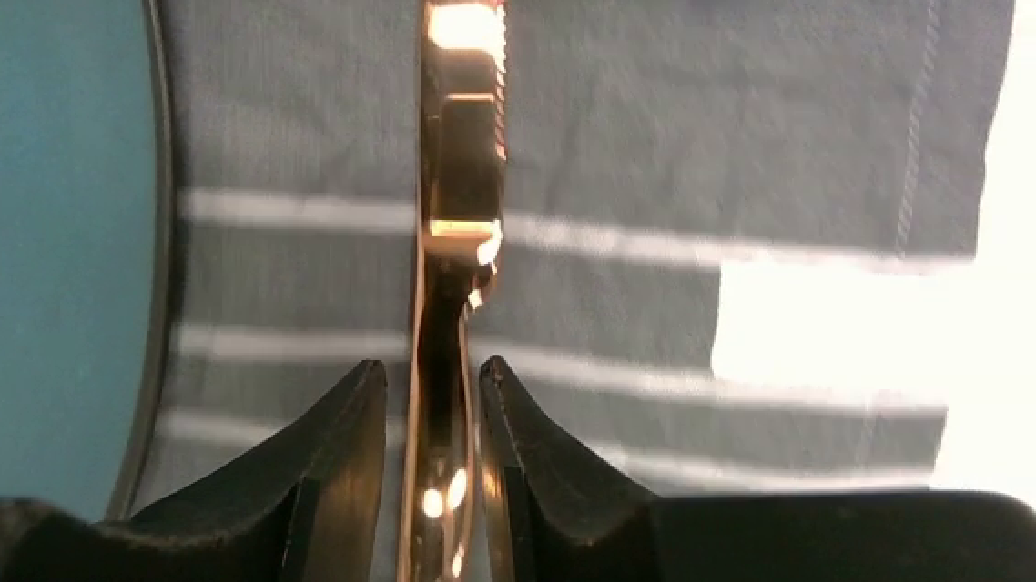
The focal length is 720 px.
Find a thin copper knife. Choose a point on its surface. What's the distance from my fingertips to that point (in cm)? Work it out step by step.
Where the fingertips would meet: pixel (431, 371), depth ~ 14.9 cm
Thin copper knife: pixel (463, 13), depth ~ 13.3 cm
Ahead = object depth - fingertip depth = 13.3 - 14.9 = -1.6 cm
Right of the fingertips ~ 0.6 cm
Down from the fingertips ~ -6.8 cm
Distance = sqrt(ahead**2 + right**2 + down**2) = sqrt((-1.6)**2 + 0.6**2 + (-6.8)**2) = 7.0 cm
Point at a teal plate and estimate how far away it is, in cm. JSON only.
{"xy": [22, 162], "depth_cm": 14.2}
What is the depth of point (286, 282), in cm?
15.4
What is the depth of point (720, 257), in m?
0.153
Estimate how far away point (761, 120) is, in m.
0.148
